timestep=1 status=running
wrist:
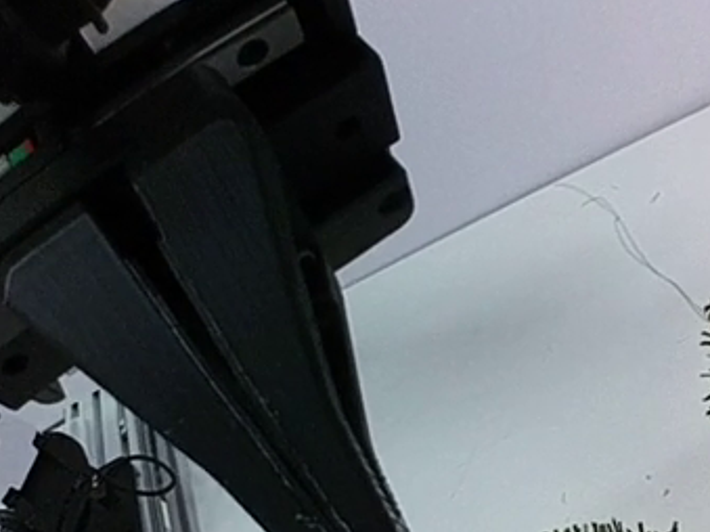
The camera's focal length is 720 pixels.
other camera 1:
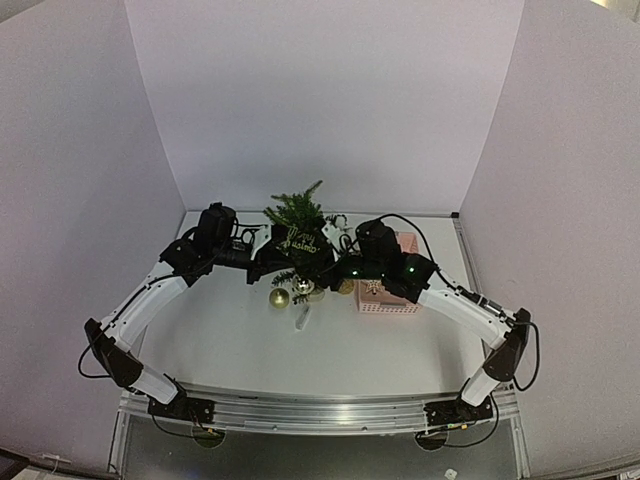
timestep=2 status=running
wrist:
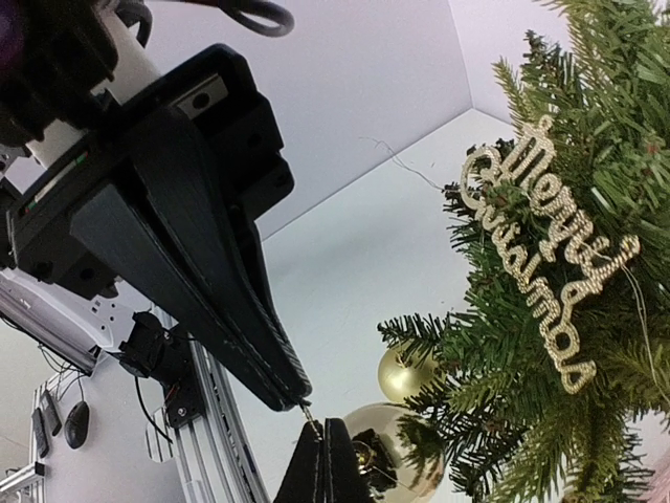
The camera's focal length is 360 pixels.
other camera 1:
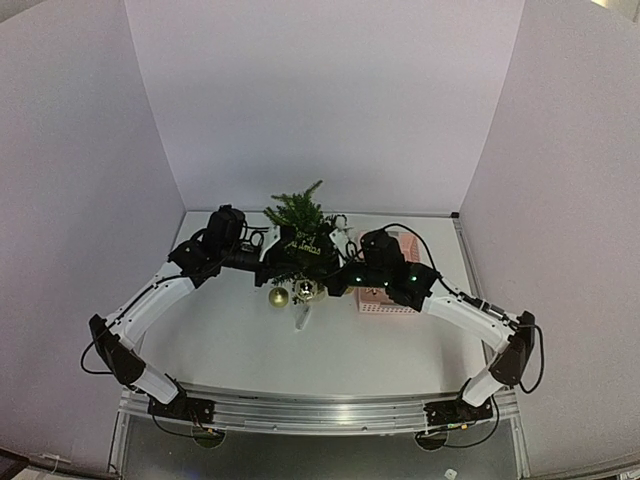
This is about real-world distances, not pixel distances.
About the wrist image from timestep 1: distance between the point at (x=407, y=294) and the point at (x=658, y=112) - 33.7 centimetres
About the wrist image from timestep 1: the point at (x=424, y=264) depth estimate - 70.2 centimetres
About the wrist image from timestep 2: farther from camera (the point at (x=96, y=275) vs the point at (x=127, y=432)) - The point at (x=127, y=432)
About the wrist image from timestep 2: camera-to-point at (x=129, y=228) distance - 8.3 centimetres
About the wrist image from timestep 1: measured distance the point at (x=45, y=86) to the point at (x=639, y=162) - 68.3 centimetres
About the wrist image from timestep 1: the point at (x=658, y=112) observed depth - 71.3 centimetres
